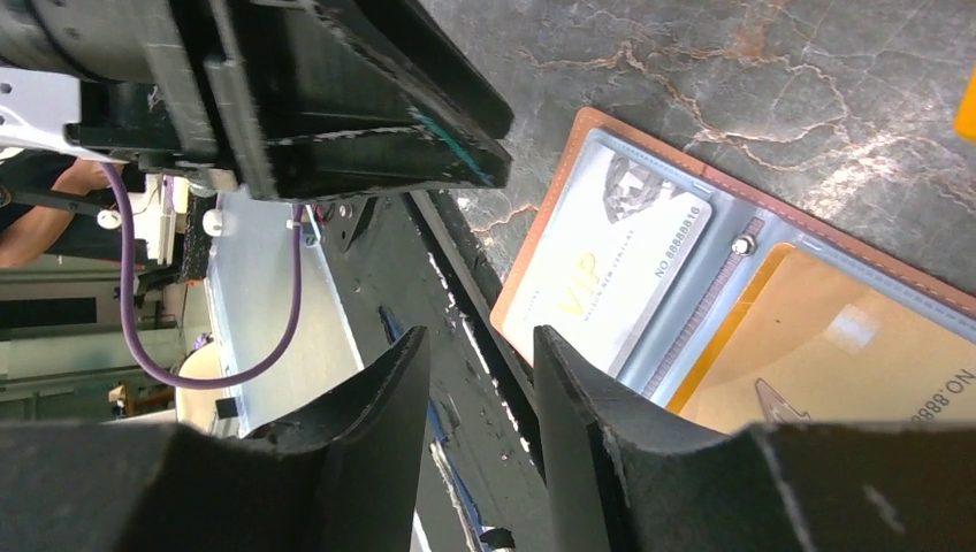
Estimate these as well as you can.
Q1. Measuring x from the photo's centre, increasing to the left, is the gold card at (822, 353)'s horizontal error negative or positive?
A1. Negative

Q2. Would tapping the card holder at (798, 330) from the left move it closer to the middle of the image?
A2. No

